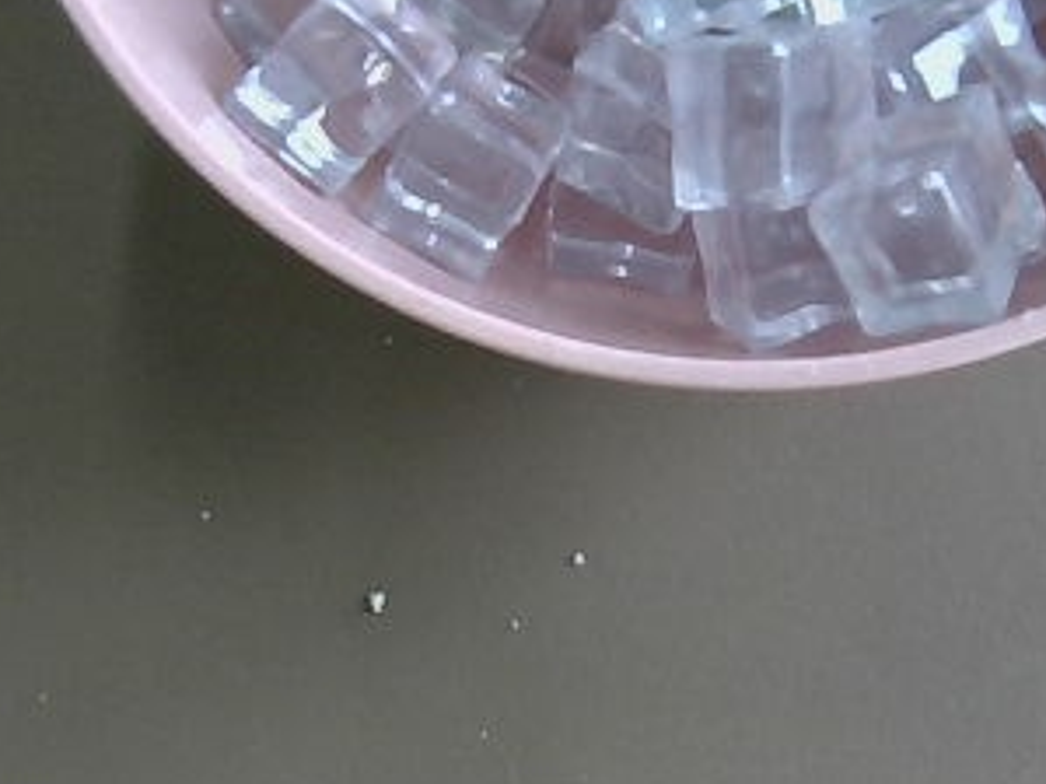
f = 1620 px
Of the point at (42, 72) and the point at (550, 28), the point at (550, 28) is higher.
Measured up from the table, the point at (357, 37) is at 2.6 in.
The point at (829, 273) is 2.9 in above the table.
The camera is 11.5 in above the table.
